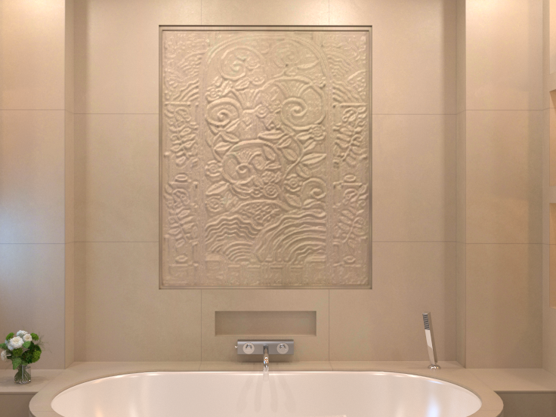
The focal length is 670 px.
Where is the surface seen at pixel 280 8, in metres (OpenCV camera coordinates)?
(0.01, -1.00, 3.35)

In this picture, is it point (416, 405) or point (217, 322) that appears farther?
point (217, 322)

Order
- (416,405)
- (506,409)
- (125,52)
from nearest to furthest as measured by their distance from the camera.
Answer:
1. (506,409)
2. (416,405)
3. (125,52)

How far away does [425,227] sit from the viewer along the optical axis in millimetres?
3379

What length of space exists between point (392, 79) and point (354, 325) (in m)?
1.25

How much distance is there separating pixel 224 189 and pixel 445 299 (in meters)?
1.24

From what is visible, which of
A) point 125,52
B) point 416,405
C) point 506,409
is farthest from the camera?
point 125,52

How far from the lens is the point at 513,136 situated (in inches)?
127

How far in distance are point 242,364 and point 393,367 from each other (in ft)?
2.40

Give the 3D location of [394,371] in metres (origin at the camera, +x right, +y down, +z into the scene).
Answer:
(0.55, 0.77, 3.20)

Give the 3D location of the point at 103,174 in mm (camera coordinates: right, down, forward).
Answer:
(-871, -168, 3335)

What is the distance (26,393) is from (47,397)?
148 mm

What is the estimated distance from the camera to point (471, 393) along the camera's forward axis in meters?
2.86

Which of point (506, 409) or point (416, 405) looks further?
point (416, 405)

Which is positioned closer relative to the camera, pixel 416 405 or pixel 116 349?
pixel 416 405

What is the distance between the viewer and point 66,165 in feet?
10.5

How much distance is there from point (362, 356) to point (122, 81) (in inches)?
71.9

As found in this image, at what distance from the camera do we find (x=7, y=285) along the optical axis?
10.4 ft

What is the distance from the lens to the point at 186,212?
337cm

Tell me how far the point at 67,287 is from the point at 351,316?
4.61 ft

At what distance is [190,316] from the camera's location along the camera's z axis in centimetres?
335

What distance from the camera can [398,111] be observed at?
133 inches

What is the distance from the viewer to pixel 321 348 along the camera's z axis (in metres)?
3.37
